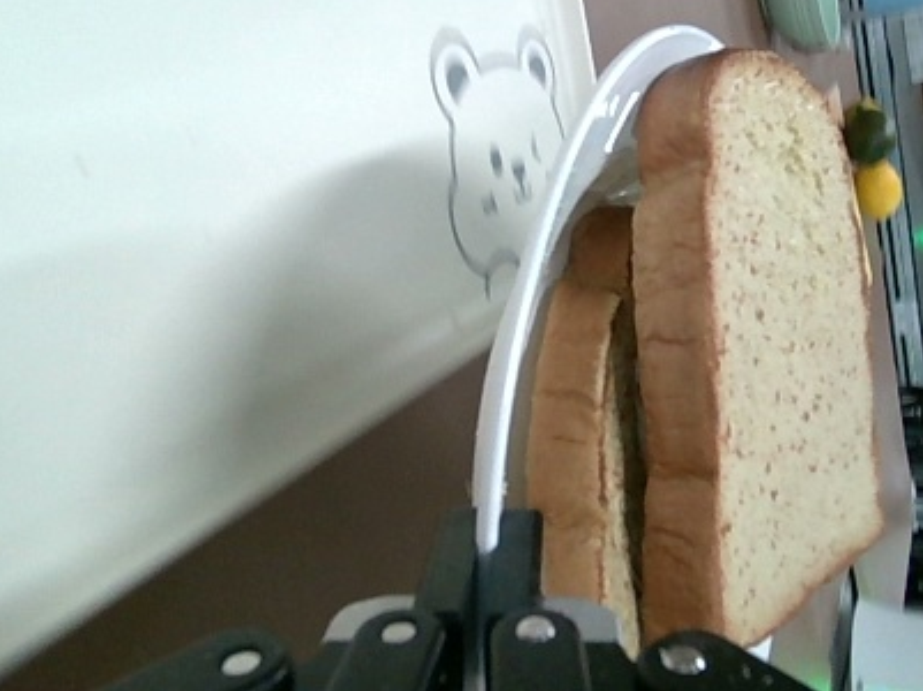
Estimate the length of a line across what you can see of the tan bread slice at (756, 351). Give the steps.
Actual size: about 13.4 cm
Edges: (749, 51), (764, 635)
Size in the image = sqrt((764 - 749)^2 + (635 - 51)^2) = 584 px
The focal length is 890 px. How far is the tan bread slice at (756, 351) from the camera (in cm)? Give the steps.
Distance from the camera = focal length * actual size / size in the image = 890 * 13.4 / 584 = 20.4 cm
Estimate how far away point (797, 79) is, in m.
0.241
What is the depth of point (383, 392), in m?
0.283
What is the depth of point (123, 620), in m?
0.195
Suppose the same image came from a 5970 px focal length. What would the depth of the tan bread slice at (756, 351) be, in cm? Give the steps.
Distance from the camera = focal length * actual size / size in the image = 5970 * 13.4 / 584 = 137.0 cm
